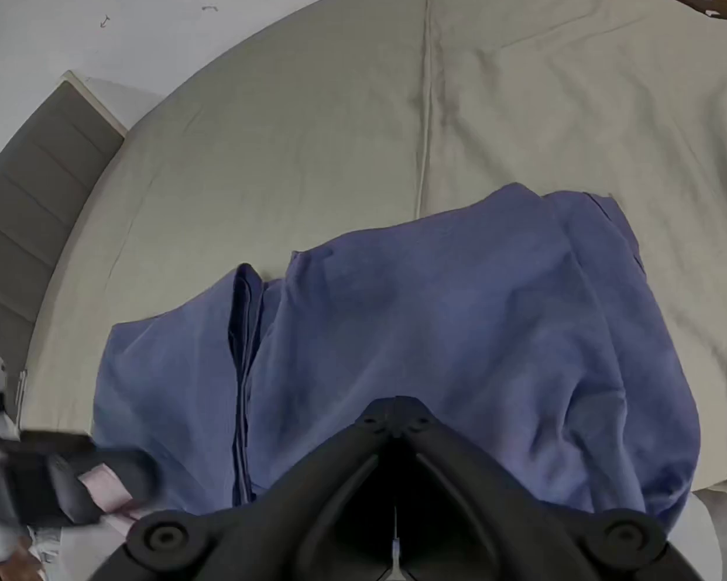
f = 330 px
* **depth of the spot at pixel <646, 129>:** 16.6 cm
* **the spot at pixel <216, 224> camera distance:** 32.3 cm
* **depth of the spot at pixel <349, 443>:** 8.2 cm
